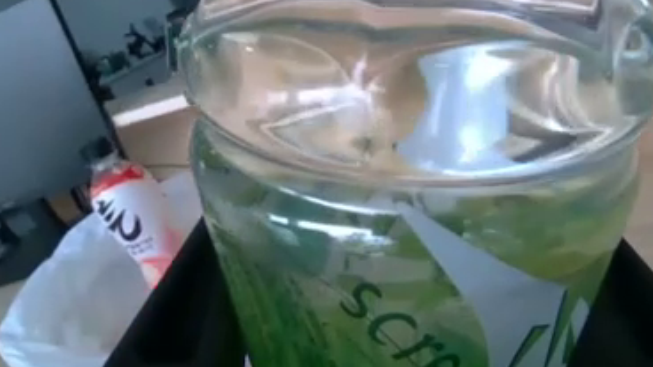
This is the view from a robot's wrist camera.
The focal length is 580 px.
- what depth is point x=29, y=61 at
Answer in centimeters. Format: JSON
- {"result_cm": 89.4}
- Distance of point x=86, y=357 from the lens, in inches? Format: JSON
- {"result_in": 21.8}
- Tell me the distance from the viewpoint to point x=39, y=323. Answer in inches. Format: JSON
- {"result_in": 23.0}
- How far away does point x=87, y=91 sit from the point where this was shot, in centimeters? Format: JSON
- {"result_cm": 89.6}
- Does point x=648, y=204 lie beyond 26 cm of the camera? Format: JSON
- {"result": true}
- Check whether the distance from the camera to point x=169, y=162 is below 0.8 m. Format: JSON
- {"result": false}
